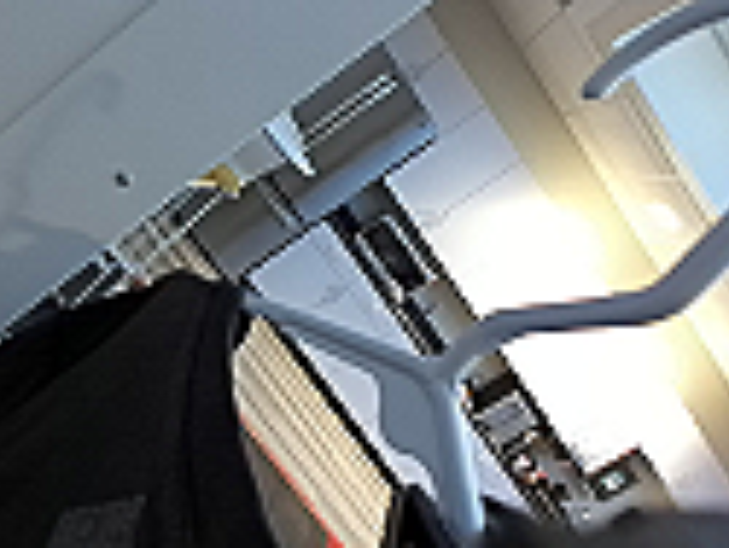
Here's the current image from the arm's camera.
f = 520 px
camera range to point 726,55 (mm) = 2833
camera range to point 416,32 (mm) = 3475
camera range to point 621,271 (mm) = 3839
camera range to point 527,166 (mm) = 3680
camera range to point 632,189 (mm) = 3526
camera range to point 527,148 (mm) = 3662
